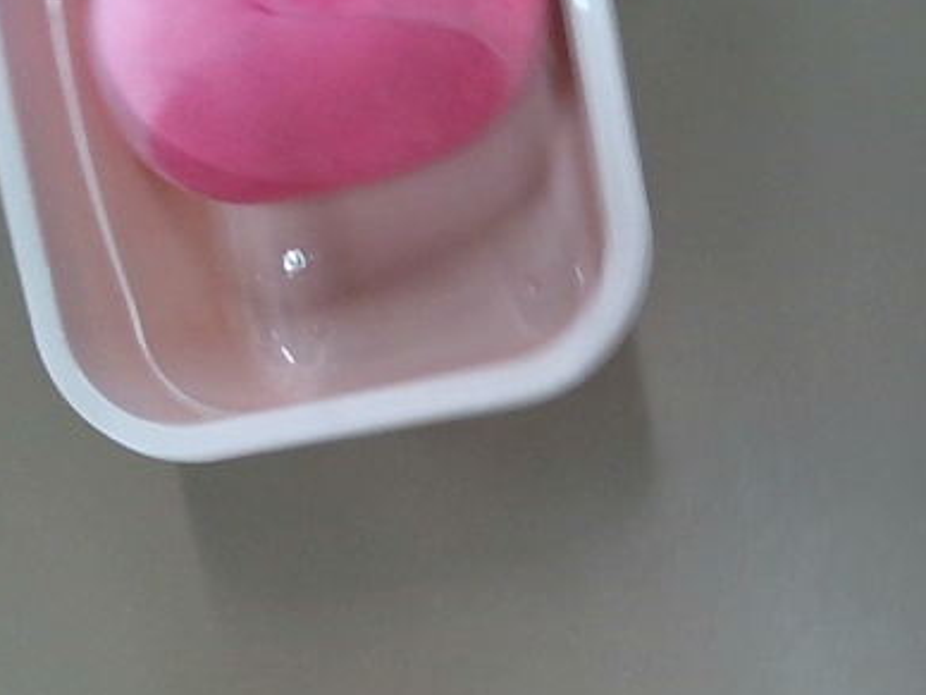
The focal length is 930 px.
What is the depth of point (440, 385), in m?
0.336
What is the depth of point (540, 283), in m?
0.465
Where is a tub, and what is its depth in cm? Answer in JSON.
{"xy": [621, 263], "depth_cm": 33.1}
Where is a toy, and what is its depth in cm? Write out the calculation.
Position in the image: (325, 27)
Opposite edges: (91, 54), (538, 54)
Size in pixels = 538 - 91 = 447 px
Physical size ≈ 17.1 cm
Depth = focal length * physical size / size in pixels = 930 * 17.1 / 447 = 35.6 cm
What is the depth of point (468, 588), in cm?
48.5
